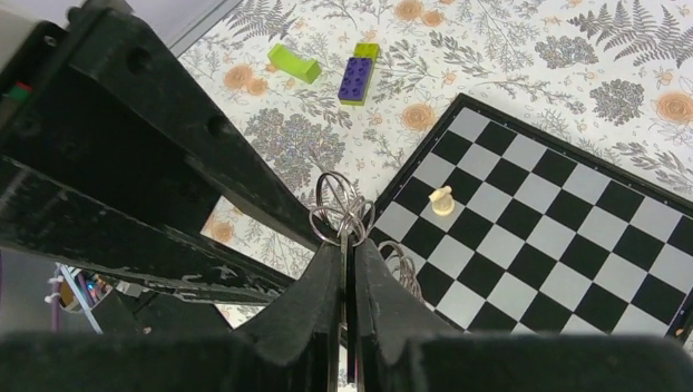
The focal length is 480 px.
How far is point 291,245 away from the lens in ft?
1.873

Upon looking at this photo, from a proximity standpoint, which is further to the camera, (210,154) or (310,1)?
(310,1)

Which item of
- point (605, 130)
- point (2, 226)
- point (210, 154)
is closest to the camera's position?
point (2, 226)

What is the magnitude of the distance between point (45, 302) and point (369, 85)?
1.667 feet

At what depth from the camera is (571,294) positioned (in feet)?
1.492

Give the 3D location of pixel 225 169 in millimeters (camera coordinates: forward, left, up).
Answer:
(157, 39, 9)

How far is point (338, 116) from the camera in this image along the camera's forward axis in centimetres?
63.0

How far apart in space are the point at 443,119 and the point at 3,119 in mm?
492

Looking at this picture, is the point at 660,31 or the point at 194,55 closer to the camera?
the point at 660,31

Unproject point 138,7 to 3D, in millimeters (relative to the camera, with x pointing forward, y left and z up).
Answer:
(770, 335, 305)

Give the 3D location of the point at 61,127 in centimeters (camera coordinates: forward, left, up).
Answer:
(13.5, 8.0, 1.9)

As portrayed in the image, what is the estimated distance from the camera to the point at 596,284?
45.3cm

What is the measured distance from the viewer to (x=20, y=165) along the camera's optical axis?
123 mm

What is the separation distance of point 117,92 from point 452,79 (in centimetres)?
53.2

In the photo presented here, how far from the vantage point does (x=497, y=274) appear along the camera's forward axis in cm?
47.9

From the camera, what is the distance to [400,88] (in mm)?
624

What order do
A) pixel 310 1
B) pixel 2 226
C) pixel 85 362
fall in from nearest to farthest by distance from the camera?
pixel 85 362 < pixel 2 226 < pixel 310 1

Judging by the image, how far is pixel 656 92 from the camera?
1.757ft

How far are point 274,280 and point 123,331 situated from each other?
0.497 meters

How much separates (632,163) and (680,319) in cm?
16.9

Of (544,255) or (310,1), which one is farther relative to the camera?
(310,1)

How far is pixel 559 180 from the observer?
1.648 feet

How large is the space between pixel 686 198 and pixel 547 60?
0.731 ft
